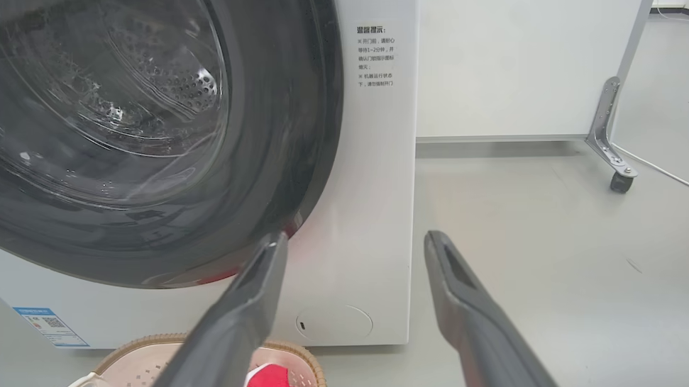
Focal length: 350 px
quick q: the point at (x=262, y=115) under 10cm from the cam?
nope

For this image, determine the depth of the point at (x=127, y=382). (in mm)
Estimated at 442mm.

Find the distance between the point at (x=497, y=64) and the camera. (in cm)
Around 90.1cm.

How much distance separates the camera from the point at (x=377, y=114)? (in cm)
Its depth is about 33.9cm.

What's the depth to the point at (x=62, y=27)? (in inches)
Estimated at 14.0in.

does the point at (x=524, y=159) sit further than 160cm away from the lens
nope

